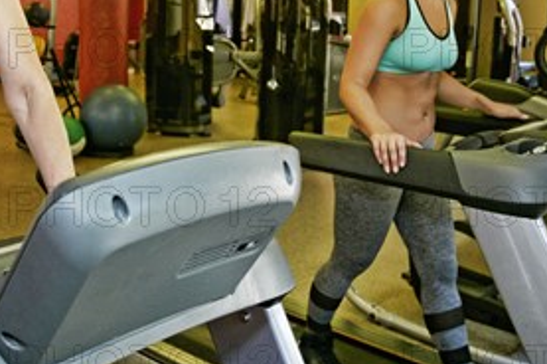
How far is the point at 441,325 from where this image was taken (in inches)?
88.3

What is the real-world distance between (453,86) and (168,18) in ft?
15.3

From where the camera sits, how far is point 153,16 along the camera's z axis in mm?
6849

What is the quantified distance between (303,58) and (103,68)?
75.8 inches

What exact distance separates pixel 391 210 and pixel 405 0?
0.59 m

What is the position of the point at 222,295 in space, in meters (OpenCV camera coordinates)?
(-0.06, 0.14, 0.94)

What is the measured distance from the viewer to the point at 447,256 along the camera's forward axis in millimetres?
2220

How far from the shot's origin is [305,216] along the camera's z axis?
459 cm

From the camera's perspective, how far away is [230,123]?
7656 mm

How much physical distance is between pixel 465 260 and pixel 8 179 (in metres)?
3.14

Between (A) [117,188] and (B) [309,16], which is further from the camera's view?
(B) [309,16]

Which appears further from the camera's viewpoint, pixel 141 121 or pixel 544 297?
pixel 141 121

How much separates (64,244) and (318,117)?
5.64m

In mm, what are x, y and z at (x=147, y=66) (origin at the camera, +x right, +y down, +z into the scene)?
(-1209, -1103, 7042)

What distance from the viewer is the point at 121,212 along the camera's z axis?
2.16ft

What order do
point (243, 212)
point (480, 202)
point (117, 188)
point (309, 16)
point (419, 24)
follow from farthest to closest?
point (309, 16)
point (419, 24)
point (480, 202)
point (243, 212)
point (117, 188)

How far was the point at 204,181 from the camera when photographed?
72 cm

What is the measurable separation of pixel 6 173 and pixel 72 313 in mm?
4988

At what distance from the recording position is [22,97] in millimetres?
1382

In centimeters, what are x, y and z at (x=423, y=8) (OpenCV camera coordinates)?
(43, -50, 216)

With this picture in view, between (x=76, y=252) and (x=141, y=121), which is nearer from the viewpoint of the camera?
(x=76, y=252)

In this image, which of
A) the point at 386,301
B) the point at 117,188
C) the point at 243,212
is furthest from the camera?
the point at 386,301

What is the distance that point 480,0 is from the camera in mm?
9629
